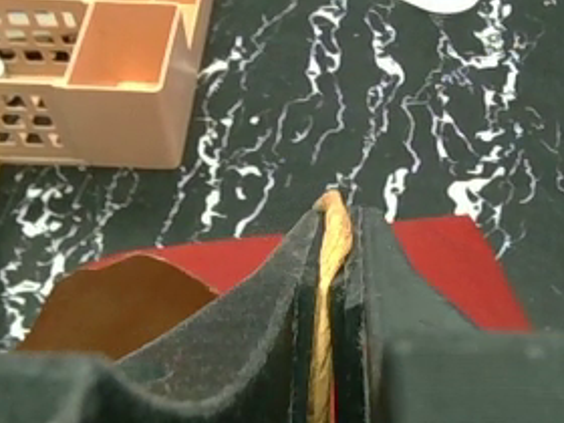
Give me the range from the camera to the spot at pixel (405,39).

26 inches.

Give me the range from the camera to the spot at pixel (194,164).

24 inches.

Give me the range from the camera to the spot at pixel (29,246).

22 inches.

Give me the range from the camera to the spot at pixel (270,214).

22 inches.

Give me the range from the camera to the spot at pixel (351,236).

5 inches.

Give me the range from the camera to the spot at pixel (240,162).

23 inches.

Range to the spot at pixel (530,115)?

24 inches.

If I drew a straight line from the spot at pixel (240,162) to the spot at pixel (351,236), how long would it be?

19 inches.

